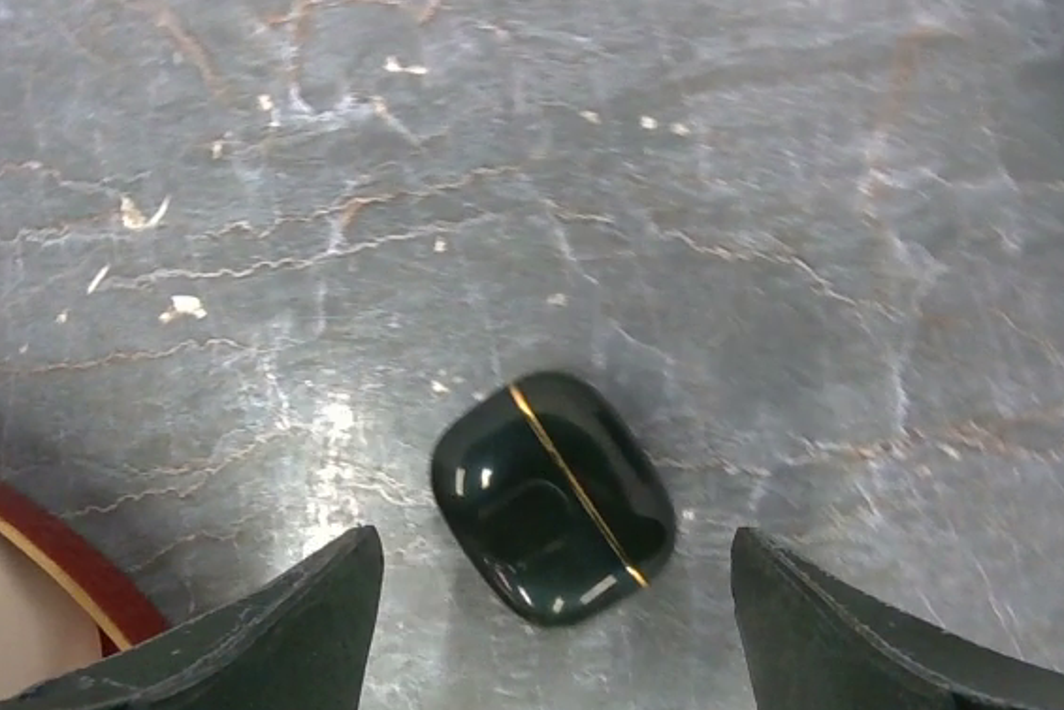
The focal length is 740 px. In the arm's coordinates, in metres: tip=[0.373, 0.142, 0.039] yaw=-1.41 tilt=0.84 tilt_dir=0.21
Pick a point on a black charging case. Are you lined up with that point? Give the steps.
Black charging case: at (554, 498)
Spot straight below the gripper: (557, 544)
Offset right in the picture ≈ -0.001 m
Offset up in the picture ≈ 0.009 m
Picture right, in the arm's axes = (cos(yaw), sin(yaw)) = (cos(-1.41), sin(-1.41)) = (0.160, -0.987)
Picture up, in the arm's axes = (-sin(yaw), cos(yaw)) = (0.987, 0.160)
Move = offset right × picture right + offset up × picture up = -0.001 × (0.160, -0.987) + 0.009 × (0.987, 0.160) = (0.009, 0.002) m
New position = tip + move = (0.373, 0.142) + (0.009, 0.002) = (0.382, 0.144) m
Length of the move = √(0.009² + 0.002²) = 0.009 m
Lined up (within 0.02 m)? 0.009 < 0.02, so yes
